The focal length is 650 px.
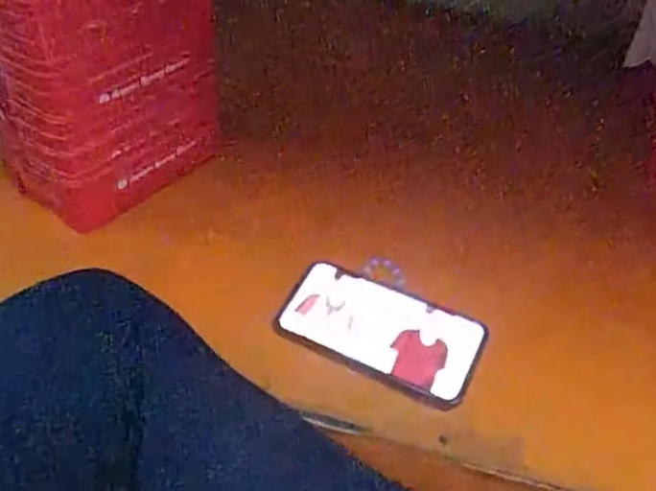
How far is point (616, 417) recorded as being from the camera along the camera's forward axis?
66.2 centimetres

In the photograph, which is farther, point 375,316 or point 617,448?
point 617,448

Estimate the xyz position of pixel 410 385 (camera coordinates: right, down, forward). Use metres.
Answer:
(0.064, 0.108, 0.504)

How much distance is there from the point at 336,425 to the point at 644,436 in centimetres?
35.3

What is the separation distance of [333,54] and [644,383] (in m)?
0.46

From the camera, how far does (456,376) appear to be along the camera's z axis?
499 mm

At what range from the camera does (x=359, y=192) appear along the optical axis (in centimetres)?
61.7

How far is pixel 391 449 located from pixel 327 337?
0.10 meters

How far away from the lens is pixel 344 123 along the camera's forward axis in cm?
54.6

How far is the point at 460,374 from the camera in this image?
0.50 m

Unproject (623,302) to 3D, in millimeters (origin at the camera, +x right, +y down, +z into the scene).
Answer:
(295, 57, 649)

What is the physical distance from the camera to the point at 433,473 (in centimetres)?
48.9

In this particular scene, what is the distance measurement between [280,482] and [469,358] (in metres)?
0.18

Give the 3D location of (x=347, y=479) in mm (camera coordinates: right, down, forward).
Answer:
(15, 182, 504)

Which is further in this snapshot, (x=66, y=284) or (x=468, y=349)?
(x=468, y=349)

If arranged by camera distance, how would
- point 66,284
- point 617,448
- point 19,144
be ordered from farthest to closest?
point 617,448 → point 19,144 → point 66,284

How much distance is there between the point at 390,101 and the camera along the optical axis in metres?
0.53

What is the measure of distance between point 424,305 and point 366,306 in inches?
1.88

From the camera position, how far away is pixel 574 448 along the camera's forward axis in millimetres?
686

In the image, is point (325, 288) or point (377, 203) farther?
point (377, 203)

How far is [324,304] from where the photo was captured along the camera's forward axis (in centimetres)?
54.7

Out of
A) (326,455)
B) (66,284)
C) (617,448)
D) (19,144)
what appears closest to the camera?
(66,284)

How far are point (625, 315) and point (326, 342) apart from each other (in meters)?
0.32
